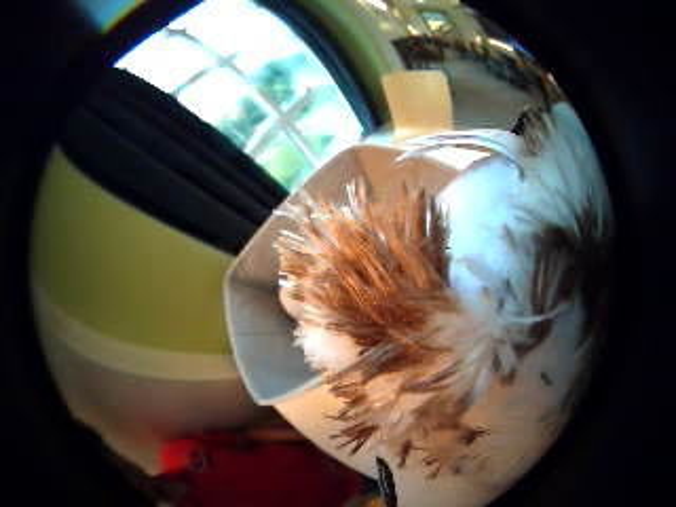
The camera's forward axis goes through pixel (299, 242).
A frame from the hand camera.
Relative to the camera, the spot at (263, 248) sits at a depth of 0.339 meters.
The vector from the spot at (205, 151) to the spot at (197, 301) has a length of 0.527 meters.
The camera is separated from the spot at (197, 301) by 0.419 meters.
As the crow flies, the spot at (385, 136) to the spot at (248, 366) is 1.766 meters.
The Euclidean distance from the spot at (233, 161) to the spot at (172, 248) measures 0.434 meters.
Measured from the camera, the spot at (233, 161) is 0.609 meters away.
